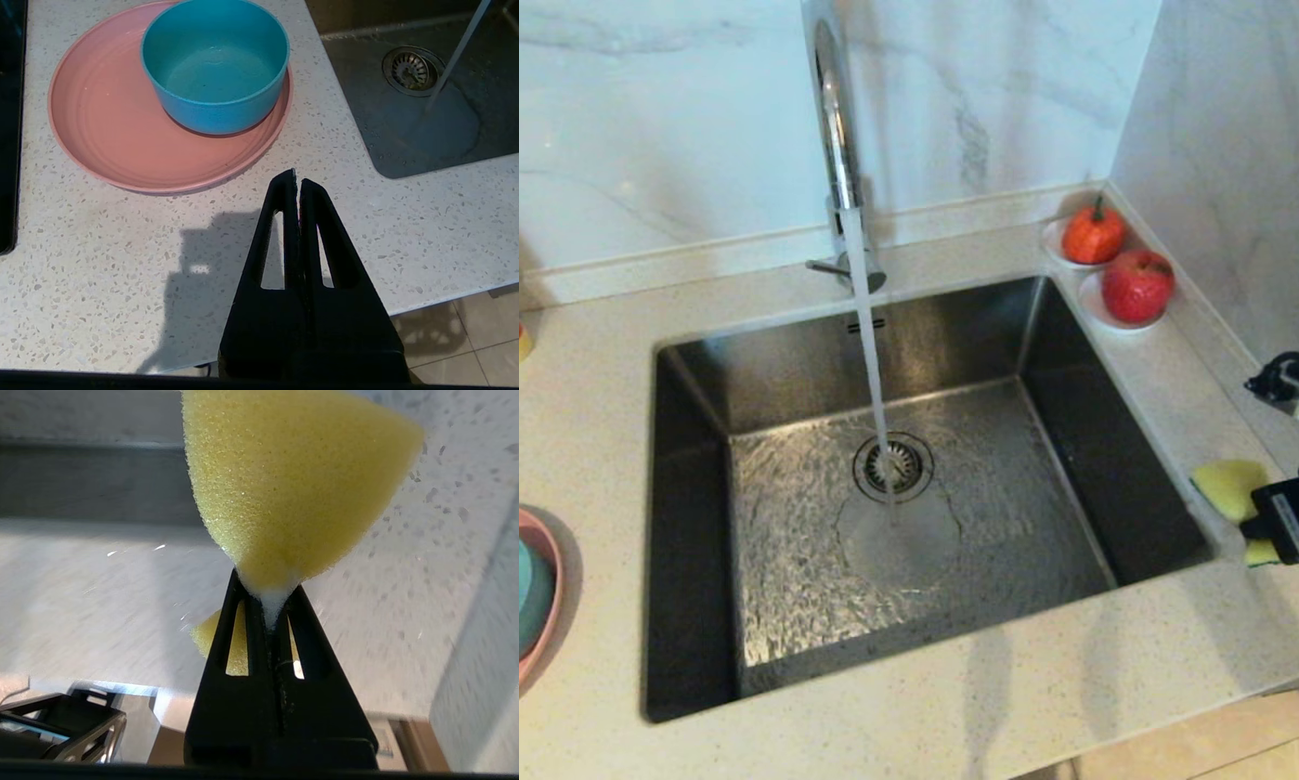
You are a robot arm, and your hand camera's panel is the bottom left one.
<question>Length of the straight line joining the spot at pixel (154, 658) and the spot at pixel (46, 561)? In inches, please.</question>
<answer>3.3 in</answer>
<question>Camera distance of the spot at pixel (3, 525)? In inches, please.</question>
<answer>7.2 in</answer>
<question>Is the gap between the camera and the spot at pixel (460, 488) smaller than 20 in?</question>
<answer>yep</answer>
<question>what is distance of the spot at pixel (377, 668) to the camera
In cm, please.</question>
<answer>19.2 cm</answer>
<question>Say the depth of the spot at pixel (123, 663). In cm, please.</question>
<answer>20.7 cm</answer>
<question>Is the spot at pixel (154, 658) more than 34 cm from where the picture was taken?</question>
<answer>nope</answer>
